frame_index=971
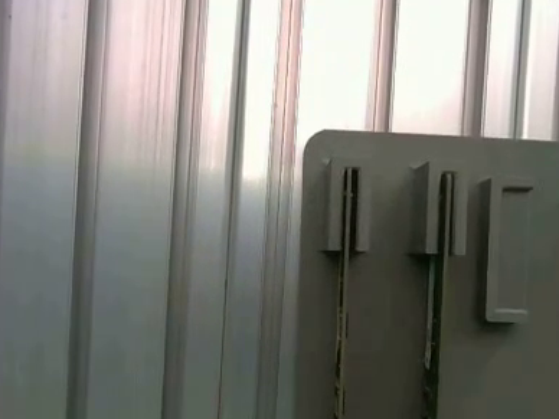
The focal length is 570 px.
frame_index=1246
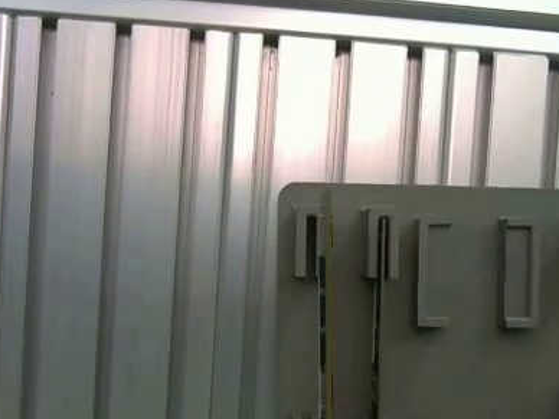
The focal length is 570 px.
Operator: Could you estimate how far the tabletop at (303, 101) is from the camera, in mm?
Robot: I'd say 313mm.
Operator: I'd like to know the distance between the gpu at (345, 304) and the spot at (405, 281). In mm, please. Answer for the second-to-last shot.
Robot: Around 28mm, point to point.
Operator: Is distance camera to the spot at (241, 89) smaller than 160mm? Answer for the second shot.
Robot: Nope
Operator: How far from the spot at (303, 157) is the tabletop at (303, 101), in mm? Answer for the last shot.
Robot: Approximately 30mm.
